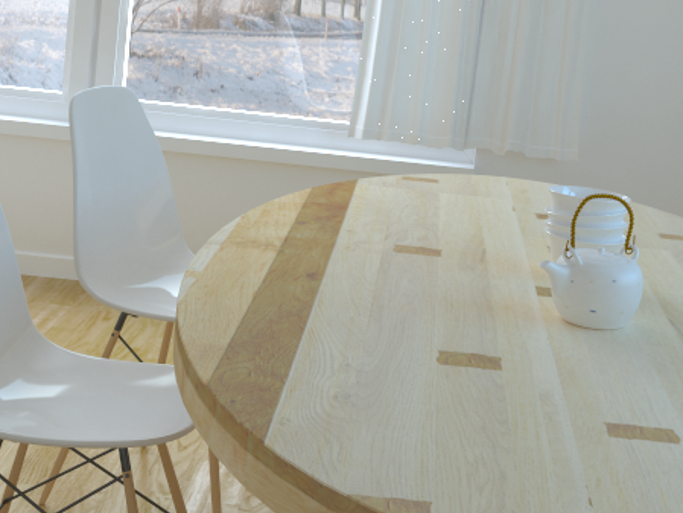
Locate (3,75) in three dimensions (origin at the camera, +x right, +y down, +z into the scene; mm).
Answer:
(-1189, -642, 4822)

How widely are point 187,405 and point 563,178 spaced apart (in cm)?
301

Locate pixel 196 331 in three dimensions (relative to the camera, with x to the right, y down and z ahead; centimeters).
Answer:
(-20, 10, 197)

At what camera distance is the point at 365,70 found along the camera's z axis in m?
4.58

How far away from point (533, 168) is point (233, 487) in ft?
6.09

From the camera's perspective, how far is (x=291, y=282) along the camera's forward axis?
2.27 metres

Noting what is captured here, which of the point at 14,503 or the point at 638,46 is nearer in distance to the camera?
the point at 14,503

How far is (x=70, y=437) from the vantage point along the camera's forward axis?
2.25 meters

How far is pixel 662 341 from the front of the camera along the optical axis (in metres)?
2.12

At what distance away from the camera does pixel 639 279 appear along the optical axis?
84.4 inches

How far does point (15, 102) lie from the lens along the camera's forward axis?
481 cm

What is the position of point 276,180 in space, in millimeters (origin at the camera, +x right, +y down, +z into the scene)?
(-227, -266, 4741)

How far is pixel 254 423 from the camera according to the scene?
1.64 m

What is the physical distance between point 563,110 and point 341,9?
857mm

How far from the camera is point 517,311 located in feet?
7.28

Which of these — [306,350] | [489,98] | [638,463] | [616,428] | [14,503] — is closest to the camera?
[638,463]

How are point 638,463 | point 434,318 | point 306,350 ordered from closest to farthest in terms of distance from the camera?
point 638,463 < point 306,350 < point 434,318

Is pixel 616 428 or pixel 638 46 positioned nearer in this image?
pixel 616 428

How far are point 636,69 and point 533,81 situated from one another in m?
0.37

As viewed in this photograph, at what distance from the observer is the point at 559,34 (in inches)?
176

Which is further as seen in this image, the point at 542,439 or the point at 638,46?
the point at 638,46

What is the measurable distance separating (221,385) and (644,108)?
3141 mm

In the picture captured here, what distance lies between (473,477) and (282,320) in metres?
0.59
